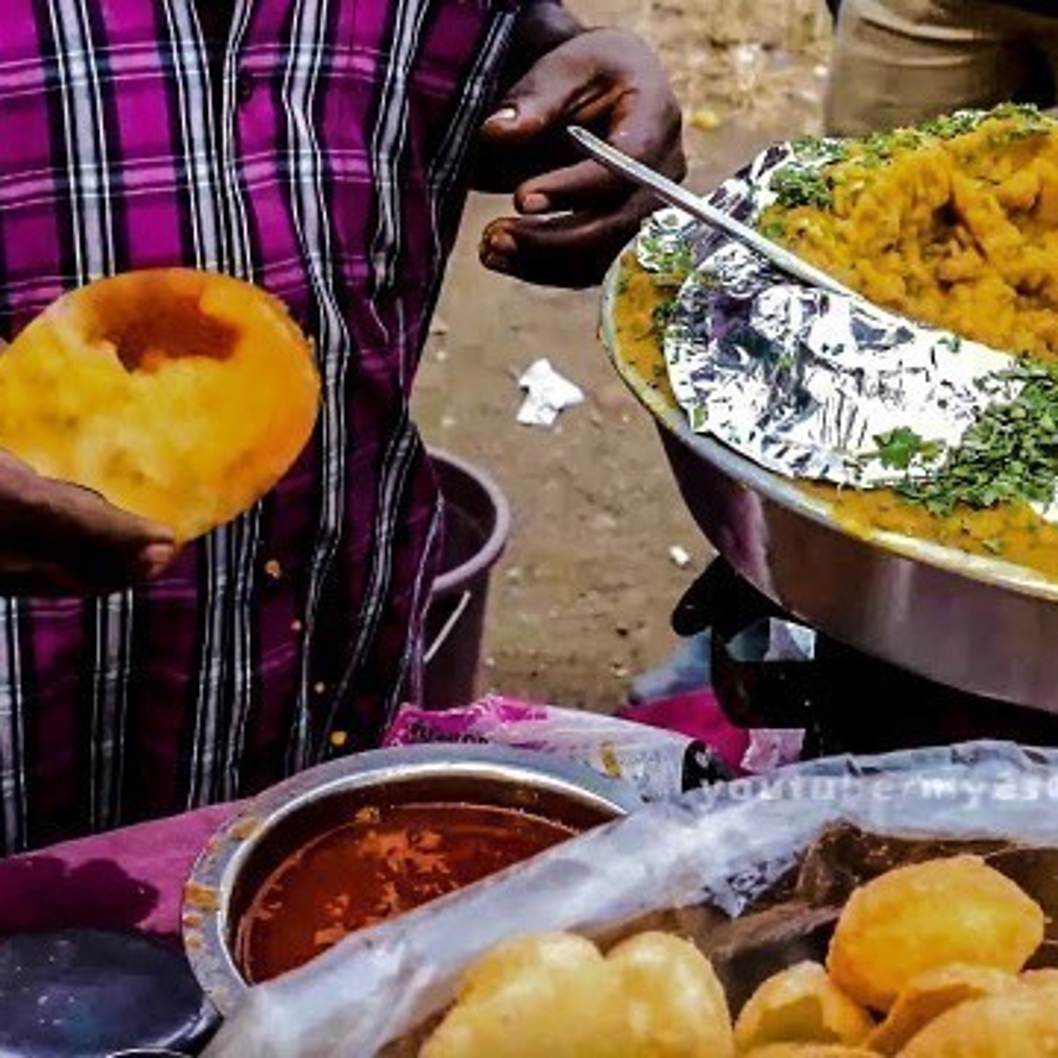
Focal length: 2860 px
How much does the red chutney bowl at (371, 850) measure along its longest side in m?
0.152 meters.
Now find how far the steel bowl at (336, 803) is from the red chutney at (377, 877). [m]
0.031 meters.
